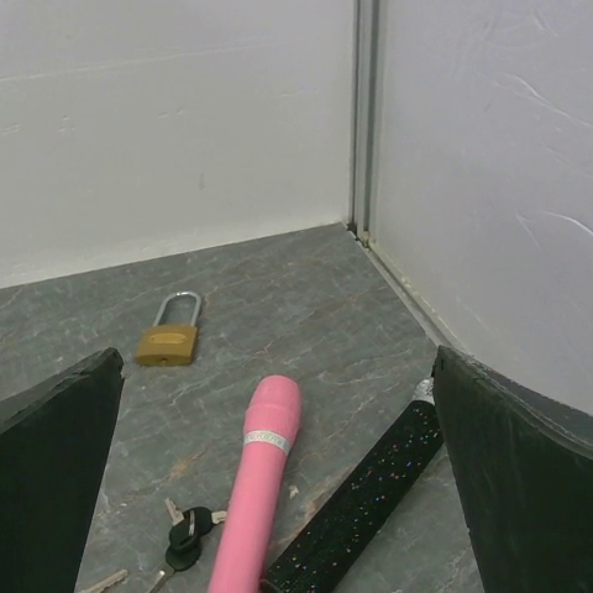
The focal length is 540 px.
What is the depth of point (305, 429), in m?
0.461
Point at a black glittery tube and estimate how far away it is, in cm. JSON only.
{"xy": [314, 562], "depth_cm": 33.4}
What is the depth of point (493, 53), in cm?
43.8
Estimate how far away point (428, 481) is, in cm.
41.3
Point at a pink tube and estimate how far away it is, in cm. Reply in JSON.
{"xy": [273, 413], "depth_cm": 42.3}
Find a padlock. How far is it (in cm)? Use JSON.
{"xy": [168, 340], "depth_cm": 54.1}
